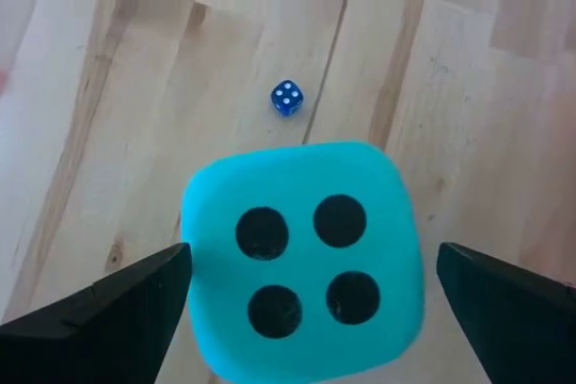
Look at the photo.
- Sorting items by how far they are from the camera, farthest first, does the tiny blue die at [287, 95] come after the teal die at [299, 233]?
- no
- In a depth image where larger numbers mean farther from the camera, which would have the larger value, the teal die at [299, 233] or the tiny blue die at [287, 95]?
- the tiny blue die
